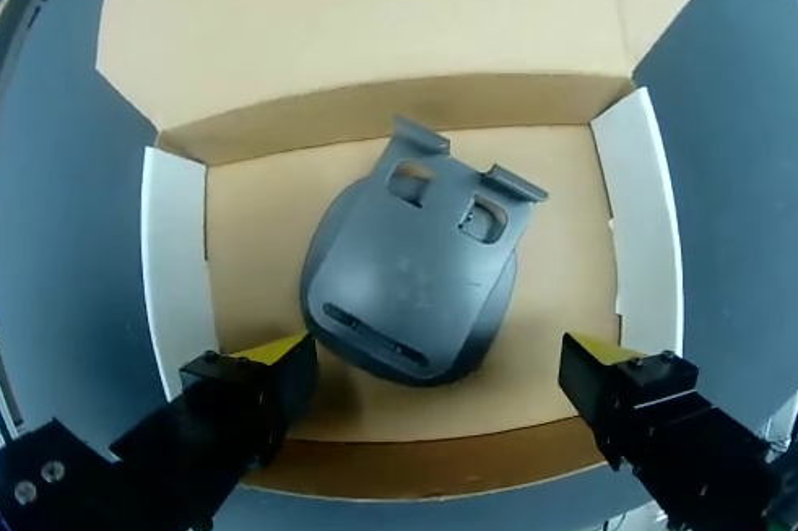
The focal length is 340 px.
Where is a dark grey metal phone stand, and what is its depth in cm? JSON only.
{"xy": [410, 267], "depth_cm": 12.8}
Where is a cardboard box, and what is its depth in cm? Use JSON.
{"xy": [304, 18], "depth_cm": 9.8}
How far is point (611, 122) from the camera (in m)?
0.133
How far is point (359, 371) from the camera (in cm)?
13.7
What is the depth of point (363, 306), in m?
0.126
